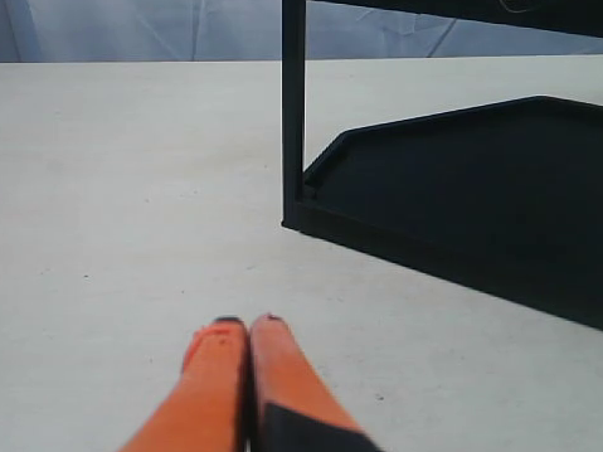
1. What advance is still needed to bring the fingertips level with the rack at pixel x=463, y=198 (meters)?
0.308
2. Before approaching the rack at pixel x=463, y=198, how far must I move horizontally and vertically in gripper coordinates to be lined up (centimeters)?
right: 15.4, then down: 8.3
